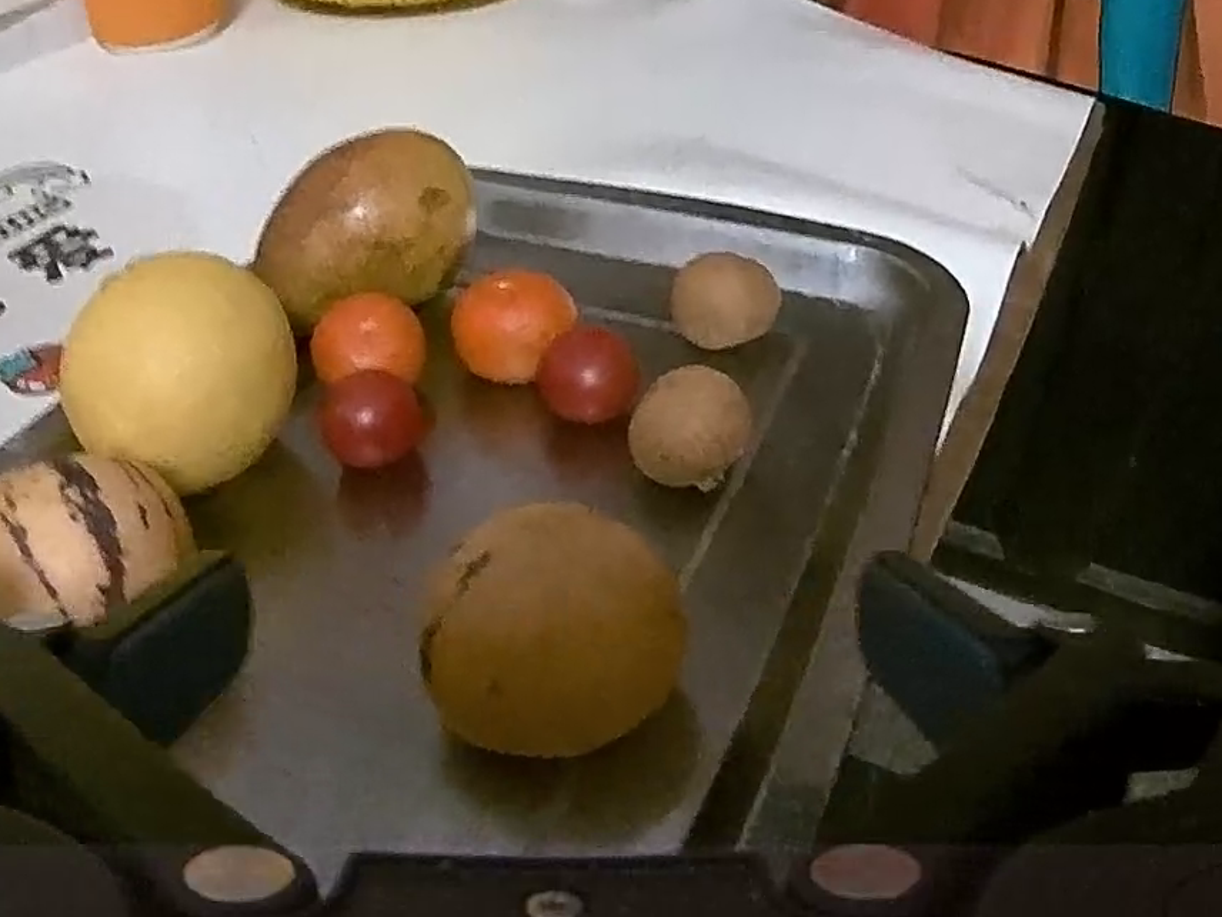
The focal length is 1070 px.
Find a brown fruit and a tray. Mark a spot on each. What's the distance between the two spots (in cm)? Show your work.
Brown fruit: pixel (554, 617), depth ≈ 16.8 cm
Tray: pixel (324, 746), depth ≈ 18.5 cm
Offset across the image ≈ 5.3 cm
Depth offset = 18.5 - 16.8 = 1.7 cm
Total distance = √(offset across the image² + depth offset²) = √(5.3² + 1.7²) = 5.6 cm
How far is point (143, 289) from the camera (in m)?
0.23
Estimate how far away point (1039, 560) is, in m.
0.98
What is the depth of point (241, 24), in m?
0.56
